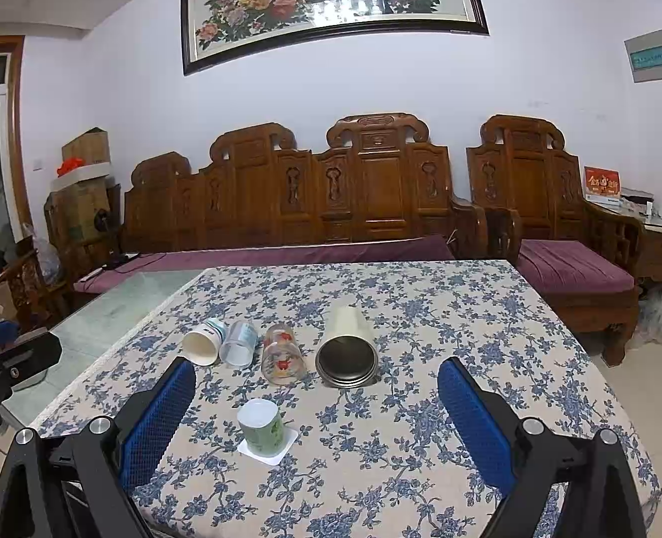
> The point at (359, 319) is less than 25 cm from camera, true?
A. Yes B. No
B
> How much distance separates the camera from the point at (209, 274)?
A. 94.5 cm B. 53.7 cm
A
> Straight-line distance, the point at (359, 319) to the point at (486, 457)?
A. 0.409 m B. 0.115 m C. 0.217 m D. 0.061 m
A
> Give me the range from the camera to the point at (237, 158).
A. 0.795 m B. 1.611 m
B
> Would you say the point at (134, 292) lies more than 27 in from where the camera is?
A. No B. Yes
B
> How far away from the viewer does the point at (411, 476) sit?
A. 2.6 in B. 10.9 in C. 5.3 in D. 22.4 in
B
